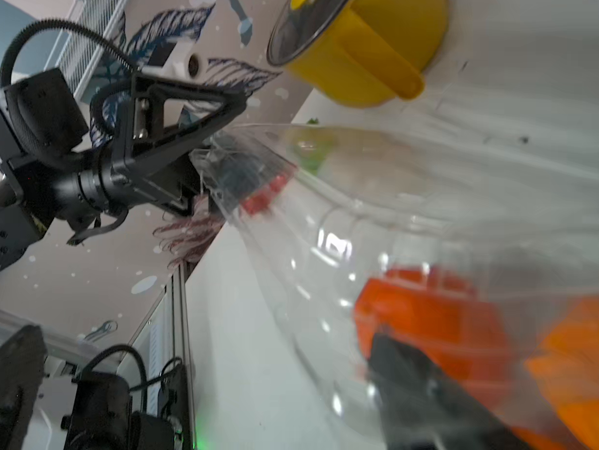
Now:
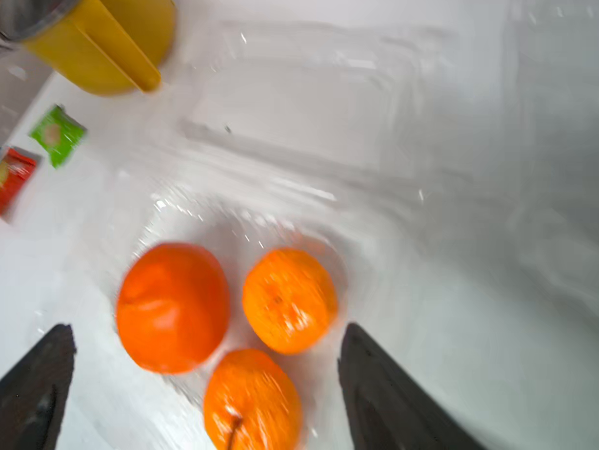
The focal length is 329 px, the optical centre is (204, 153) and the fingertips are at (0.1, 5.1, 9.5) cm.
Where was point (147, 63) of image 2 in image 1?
[408, 69]
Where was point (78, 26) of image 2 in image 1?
[335, 43]
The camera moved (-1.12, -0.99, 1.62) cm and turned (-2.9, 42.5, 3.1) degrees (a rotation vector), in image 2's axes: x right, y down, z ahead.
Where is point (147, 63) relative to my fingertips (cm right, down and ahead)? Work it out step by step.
In image 1: (408, 69)
Lens distortion: small, but non-square pixels can throw off triangulation
Depth by eye ≈ 31.7 cm
Right of the camera ≈ -5.6 cm
Down from the camera ≈ -8.0 cm
Offset = (right, down, depth) - fingertips = (-5.6, -8.0, 31.7) - (0.1, 5.1, 9.5) = (-5.7, -13.1, 22.2) cm
Between the fingers? no
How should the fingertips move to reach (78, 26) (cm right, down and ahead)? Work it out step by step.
In image 1: (335, 43)
Lens distortion: small
Without the rotation = (335, 43) rotated by (2.9, -42.5, -3.1) degrees = (72, 23)
Shift in x = 72 - 78 = -6 px, too small to triangulate
Depth by eye ≈ 28.2 cm
Right of the camera ≈ -10.9 cm
Down from the camera ≈ -10.2 cm
Offset = (right, down, depth) - fingertips = (-10.9, -10.2, 28.2) - (0.1, 5.1, 9.5) = (-11.0, -15.3, 18.7) cm
Between the fingers? no
